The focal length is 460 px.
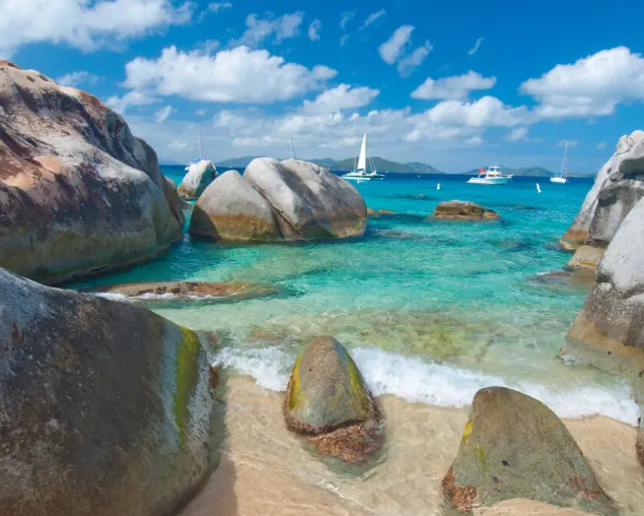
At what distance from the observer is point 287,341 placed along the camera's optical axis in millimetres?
7580

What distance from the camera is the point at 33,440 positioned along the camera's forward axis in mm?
3019

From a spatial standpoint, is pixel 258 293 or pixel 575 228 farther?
pixel 575 228

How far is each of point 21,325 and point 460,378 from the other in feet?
16.9

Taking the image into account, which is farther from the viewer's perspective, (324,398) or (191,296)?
(191,296)

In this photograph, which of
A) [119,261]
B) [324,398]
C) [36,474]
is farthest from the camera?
[119,261]

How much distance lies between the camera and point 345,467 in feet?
14.7

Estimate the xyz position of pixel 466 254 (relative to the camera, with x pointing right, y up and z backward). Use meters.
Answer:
(5.15, 0.12, -16.02)

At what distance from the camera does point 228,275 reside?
12.7 m

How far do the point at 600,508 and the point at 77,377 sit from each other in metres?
4.47

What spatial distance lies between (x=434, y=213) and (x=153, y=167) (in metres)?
16.4

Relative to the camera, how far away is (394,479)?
4.29 metres

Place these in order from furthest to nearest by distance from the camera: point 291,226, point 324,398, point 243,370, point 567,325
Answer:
point 291,226 → point 567,325 → point 243,370 → point 324,398

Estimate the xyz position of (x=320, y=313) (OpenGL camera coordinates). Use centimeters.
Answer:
(-1, -111, -911)

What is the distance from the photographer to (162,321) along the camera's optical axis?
217 inches

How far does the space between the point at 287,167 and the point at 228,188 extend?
263 cm

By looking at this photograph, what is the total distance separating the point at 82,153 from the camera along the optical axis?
13.3m

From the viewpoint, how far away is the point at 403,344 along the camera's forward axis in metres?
7.52

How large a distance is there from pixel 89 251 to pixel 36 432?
10197 mm

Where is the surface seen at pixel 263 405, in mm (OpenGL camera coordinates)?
(-718, -1823, -5599)

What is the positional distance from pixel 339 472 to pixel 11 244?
925 centimetres

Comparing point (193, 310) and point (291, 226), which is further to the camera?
point (291, 226)

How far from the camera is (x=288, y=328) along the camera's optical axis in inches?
323
